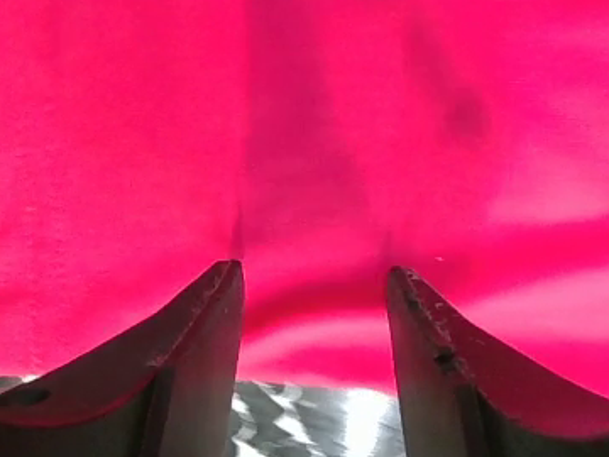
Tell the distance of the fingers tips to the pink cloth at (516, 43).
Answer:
67mm away.
